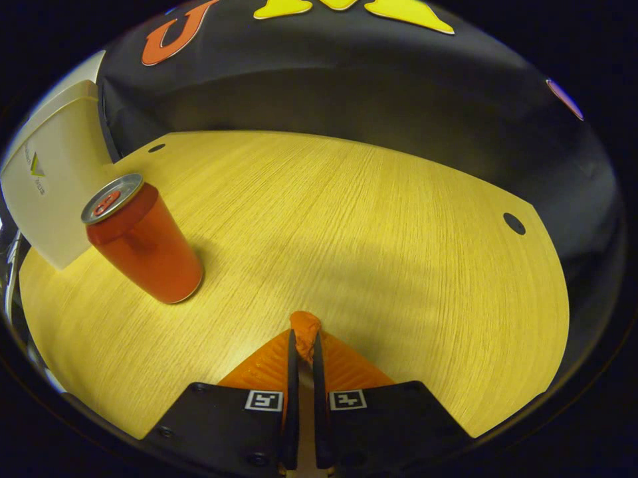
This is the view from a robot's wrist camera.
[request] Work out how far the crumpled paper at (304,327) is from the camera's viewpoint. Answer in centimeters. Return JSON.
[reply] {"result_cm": 13.2}
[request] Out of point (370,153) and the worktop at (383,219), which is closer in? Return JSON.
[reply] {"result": "worktop at (383,219)"}
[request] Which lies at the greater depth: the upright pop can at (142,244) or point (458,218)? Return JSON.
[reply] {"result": "point (458,218)"}
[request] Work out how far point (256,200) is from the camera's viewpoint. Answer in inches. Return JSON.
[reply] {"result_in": 9.4}
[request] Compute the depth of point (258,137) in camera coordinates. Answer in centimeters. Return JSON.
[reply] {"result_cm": 39.0}
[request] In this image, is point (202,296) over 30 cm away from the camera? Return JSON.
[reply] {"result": false}
